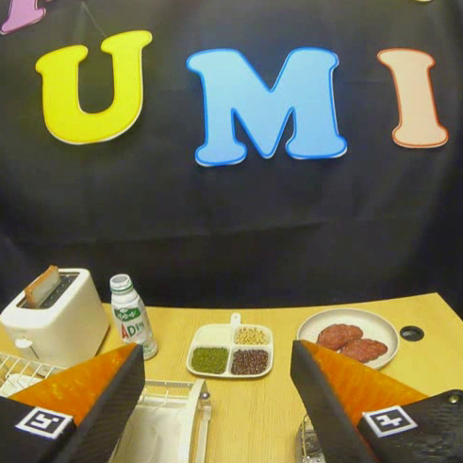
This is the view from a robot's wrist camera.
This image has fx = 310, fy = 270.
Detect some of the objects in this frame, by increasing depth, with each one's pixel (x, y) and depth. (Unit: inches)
- white toaster: [68, 326]; 17.5 in
- bread slice: [36, 292]; 17.9 in
- white bottle: [129, 312]; 18.9 in
- red meat patty: [337, 336]; 21.3 in
- white divided plate: [373, 326]; 21.9 in
- white divided plate: [221, 334]; 23.2 in
- blue letter: [302, 90]; 24.4 in
- yellow letter: [419, 126]; 24.5 in
- yellow letter: [64, 117]; 25.1 in

